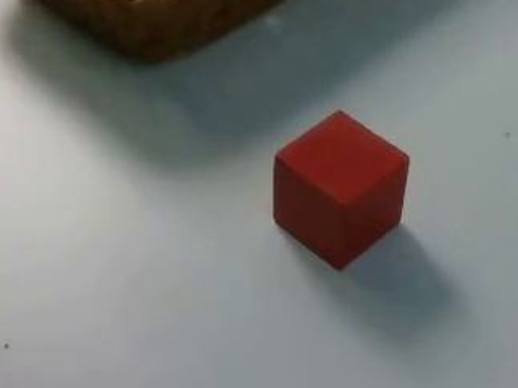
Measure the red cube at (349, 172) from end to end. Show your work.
Real size ≈ 6.7 cm
Endpoints: (299, 240), (377, 135)
Apparent size = √((377 - 299)² + (240 - 135)²) = 131 px
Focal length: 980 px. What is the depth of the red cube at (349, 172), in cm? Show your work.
Depth = focal length × real size / apparent size = 980 × 6.7 / 131 = 50.1 cm
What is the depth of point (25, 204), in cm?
52.7
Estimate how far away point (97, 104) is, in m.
0.583
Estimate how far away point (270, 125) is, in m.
0.574
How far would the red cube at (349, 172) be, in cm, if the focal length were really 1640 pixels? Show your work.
Depth = focal length × real size / apparent size = 1640 × 6.7 / 131 = 83.9 cm
